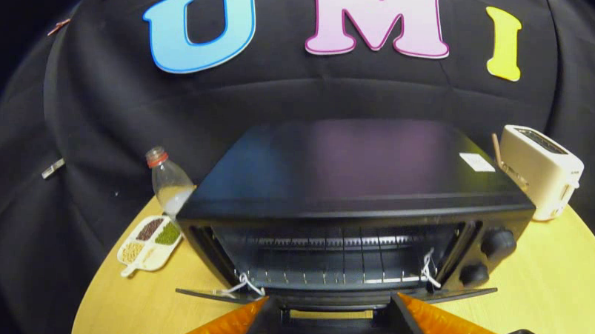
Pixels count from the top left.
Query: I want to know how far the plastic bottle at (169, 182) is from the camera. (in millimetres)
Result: About 302 millimetres
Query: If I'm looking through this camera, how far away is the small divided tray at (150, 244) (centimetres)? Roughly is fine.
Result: About 41 centimetres
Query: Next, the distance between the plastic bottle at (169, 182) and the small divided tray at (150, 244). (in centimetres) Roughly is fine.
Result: About 23 centimetres
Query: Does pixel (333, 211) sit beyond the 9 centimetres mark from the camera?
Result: Yes
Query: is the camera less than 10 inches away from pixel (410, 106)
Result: No
